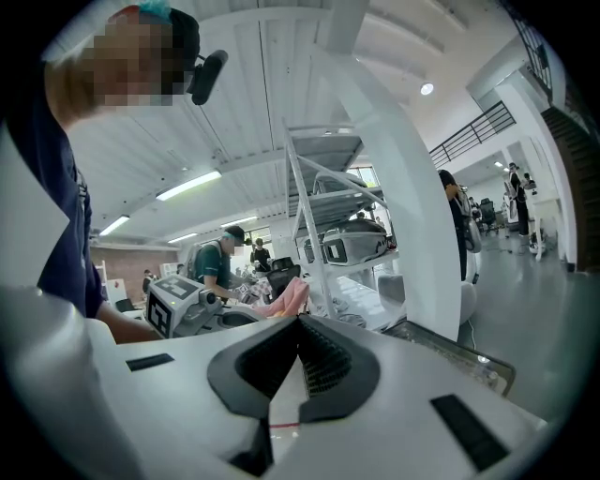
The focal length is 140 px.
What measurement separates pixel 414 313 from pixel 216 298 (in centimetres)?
88.1

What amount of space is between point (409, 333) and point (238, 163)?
8.866ft

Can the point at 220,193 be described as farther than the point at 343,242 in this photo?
Yes

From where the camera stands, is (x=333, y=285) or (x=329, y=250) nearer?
(x=329, y=250)

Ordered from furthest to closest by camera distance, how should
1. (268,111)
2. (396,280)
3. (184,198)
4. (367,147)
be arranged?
(184,198) → (268,111) → (396,280) → (367,147)

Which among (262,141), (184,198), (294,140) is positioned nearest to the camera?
(294,140)

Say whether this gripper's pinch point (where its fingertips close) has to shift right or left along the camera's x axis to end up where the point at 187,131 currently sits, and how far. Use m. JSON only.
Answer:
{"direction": "left", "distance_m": 1.310}

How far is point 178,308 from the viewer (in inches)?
5.30

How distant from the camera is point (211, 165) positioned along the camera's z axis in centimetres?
188.0

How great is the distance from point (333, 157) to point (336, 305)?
119.8 cm

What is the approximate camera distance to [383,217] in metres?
3.870

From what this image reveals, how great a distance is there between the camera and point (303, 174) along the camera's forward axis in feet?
3.983

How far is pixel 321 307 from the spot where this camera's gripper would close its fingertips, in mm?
1086

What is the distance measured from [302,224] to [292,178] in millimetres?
435

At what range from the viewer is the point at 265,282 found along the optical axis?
2549mm

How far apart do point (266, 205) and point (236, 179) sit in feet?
4.038

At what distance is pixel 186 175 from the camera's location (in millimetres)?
1844

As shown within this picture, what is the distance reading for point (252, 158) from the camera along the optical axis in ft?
6.575

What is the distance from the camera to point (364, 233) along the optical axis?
0.741 m

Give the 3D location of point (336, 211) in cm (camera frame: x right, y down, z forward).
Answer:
(30.0, -25.1, 116.9)

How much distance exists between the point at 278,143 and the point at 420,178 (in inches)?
80.99

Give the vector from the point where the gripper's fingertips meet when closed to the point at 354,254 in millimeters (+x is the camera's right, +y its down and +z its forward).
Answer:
(299, 21, 627)

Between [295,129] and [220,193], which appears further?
[220,193]

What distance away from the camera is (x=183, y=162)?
1.551m

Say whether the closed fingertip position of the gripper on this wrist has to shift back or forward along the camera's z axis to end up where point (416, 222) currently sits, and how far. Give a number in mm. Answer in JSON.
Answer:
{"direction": "forward", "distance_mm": 405}

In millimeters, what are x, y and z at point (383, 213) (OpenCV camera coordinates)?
(2512, -834, 3877)

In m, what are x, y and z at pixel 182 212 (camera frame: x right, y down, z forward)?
(-2.912, -0.702, 2.846)
